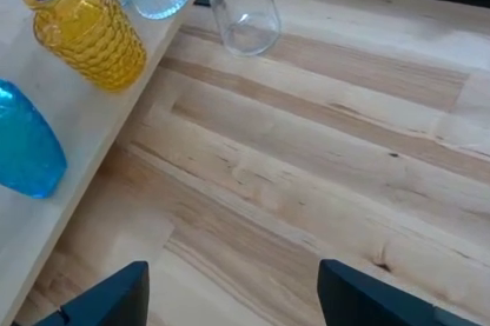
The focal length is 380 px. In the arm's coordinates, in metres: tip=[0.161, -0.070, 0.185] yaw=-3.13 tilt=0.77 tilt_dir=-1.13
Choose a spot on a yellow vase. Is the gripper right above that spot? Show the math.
Yellow vase: at (84, 30)
Where the gripper would land: (317, 315)
Offset right in the picture ≈ -0.141 m
Offset up in the picture ≈ 0.207 m
Picture right, in the arm's axes = (cos(yaw), sin(yaw)) = (cos(-3.13), sin(-3.13)) = (-1.000, -0.012)
Picture up, in the arm's axes = (-sin(yaw), cos(yaw)) = (0.012, -1.000)
Move = offset right × picture right + offset up × picture up = -0.141 × (-1.000, -0.012) + 0.207 × (0.012, -1.000) = (0.143, -0.205) m
Goal = tip + move = (0.161, -0.070) + (0.143, -0.205) = (0.304, -0.275) m
Distance to move = √(0.143² + (-0.205)²) = 0.250 m
Lined up (within 0.02 m)? 0.250 ≥ 0.02, so no
